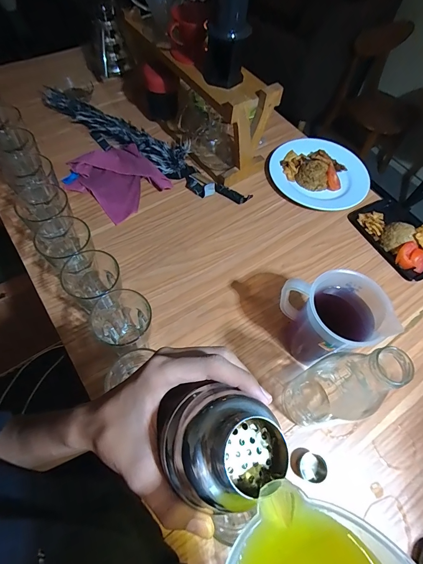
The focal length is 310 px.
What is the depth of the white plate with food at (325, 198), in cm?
78.0
